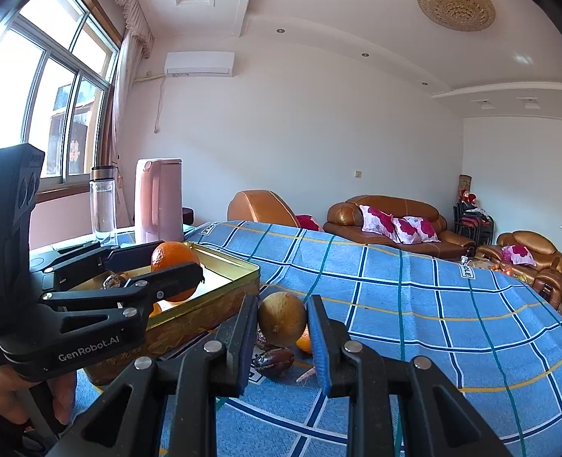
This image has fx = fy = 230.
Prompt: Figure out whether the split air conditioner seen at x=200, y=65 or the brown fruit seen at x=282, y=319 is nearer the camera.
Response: the brown fruit

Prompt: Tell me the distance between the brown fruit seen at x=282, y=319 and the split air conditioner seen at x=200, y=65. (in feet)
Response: roughly 9.2ft

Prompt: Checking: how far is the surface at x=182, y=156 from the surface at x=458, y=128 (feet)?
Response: roughly 15.4ft

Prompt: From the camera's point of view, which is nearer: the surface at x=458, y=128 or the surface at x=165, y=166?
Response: the surface at x=165, y=166

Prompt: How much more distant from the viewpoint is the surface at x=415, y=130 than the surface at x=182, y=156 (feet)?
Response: roughly 2.0ft

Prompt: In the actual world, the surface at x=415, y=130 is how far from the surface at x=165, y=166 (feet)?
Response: roughly 12.2ft

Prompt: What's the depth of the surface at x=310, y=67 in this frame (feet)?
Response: roughly 8.0ft

